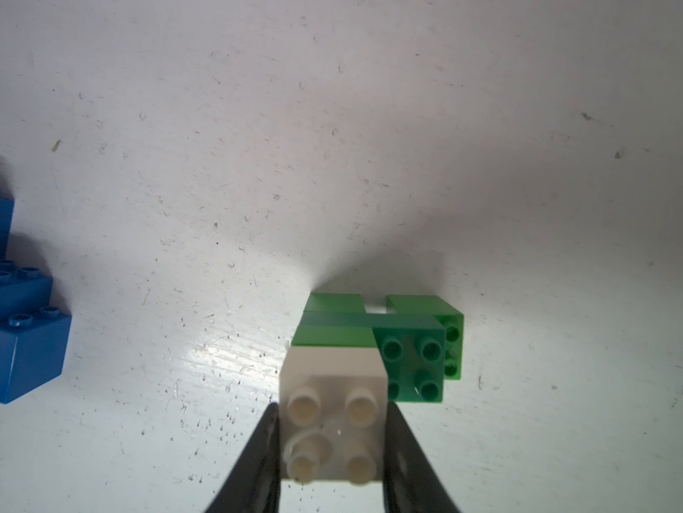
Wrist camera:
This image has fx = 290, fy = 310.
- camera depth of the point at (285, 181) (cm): 17.2
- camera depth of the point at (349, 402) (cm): 8.2
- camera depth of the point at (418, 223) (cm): 17.7
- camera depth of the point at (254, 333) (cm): 18.1
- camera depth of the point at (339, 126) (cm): 17.0
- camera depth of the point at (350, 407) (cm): 8.2
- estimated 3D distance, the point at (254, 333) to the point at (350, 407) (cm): 11.4
